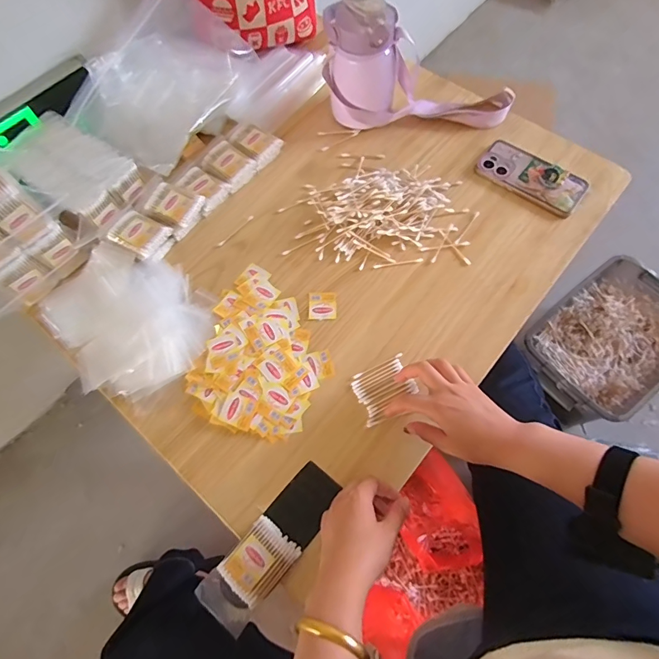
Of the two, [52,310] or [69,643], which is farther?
[69,643]

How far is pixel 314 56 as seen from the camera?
0.76 meters

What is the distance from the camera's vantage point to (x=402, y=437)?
1.647 ft

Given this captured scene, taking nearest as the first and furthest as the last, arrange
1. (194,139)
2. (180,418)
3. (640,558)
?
(640,558)
(180,418)
(194,139)

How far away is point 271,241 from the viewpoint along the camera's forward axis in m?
0.63

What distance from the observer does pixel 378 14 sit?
0.56m

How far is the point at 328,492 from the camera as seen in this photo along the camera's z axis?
0.49m

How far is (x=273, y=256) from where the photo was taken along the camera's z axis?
2.030ft

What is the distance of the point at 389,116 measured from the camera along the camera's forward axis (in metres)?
0.69

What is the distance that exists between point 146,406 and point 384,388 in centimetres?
30.9

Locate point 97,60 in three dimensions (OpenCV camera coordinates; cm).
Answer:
(-34.0, -39.4, 60.7)

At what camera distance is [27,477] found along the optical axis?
37.62 inches

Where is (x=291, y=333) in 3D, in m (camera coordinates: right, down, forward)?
(-0.052, 0.005, 0.569)

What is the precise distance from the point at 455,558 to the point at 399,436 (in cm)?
44.9

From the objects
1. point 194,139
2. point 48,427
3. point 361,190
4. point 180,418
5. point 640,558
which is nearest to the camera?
point 640,558

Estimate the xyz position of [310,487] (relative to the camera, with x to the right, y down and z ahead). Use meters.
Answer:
(-0.023, 0.189, 0.496)

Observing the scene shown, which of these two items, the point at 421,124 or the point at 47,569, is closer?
the point at 421,124

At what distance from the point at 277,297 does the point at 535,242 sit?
385mm

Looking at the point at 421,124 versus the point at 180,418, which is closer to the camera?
the point at 180,418

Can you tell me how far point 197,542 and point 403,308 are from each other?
0.77 meters

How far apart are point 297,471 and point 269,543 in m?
0.08

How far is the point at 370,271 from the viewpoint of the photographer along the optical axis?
0.60 meters

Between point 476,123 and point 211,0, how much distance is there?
0.48 m
